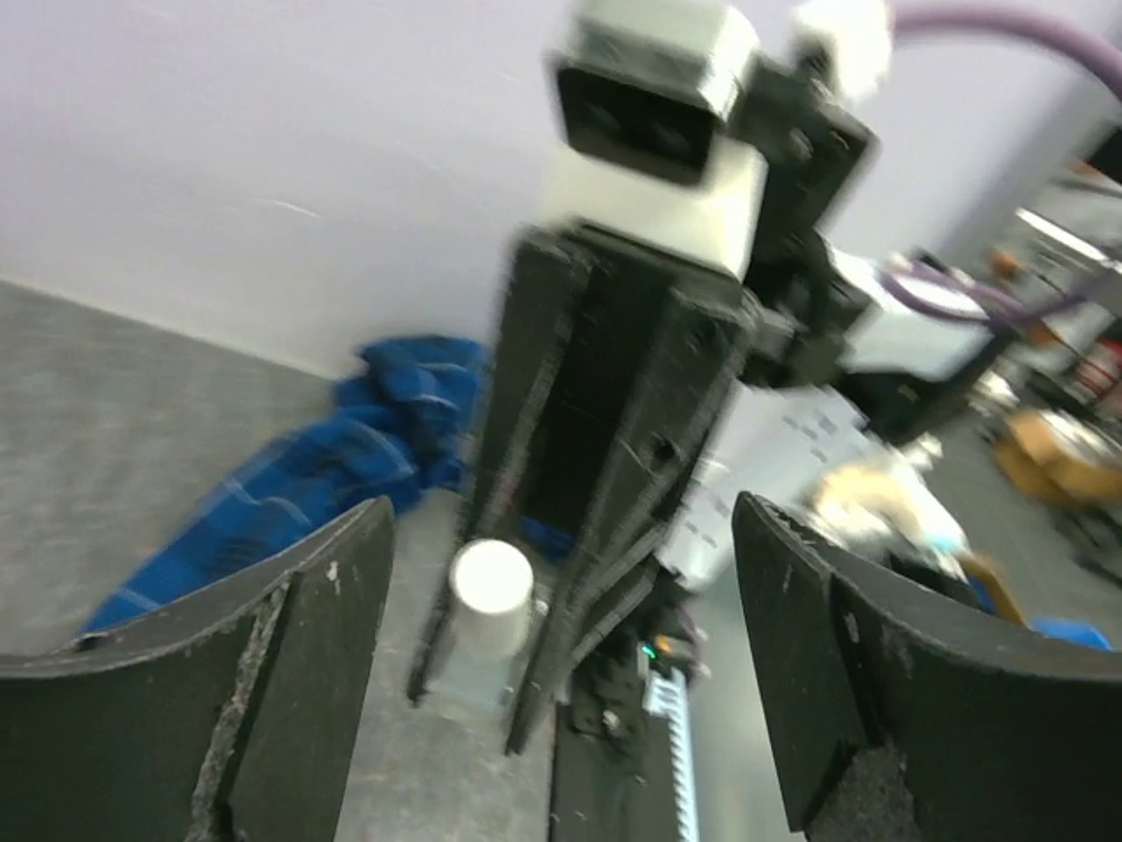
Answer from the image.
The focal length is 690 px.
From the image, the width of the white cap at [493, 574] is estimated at 15 mm.
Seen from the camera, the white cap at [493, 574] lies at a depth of 139 mm.
